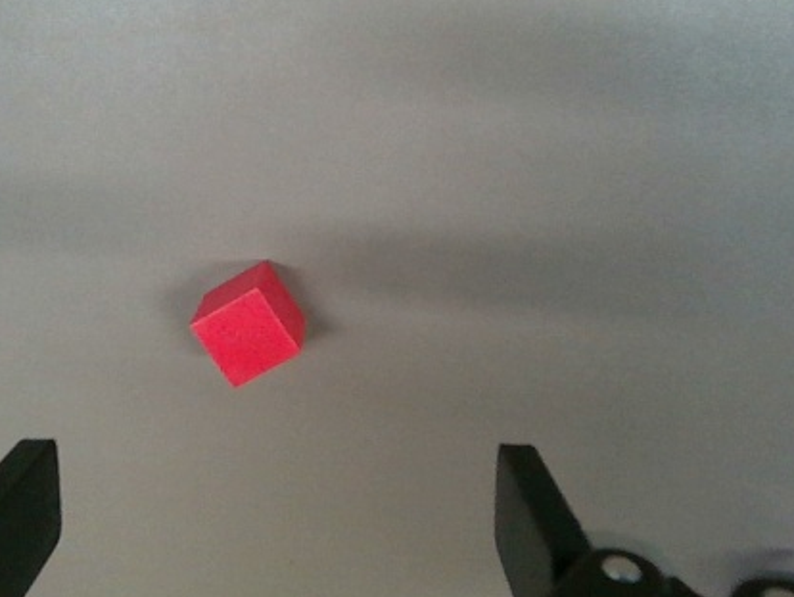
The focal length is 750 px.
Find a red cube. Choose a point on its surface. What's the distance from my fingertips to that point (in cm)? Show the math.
Where the fingertips would meet: pixel (279, 491), depth ≈ 16.4 cm
Red cube: pixel (250, 321), depth ≈ 30.4 cm
Ahead = object depth - fingertip depth = 30.4 - 16.4 = 14.0 cm
Right of the fingertips ≈ -2.1 cm
Down from the fingertips ≈ -1.7 cm
Straight-line distance = √(ahead² + right² + down²) = √(14.0² + (-2.1)² + (-1.7)²) = 14.3 cm
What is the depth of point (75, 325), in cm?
34.3
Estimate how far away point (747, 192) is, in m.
0.312
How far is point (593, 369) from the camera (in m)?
0.336
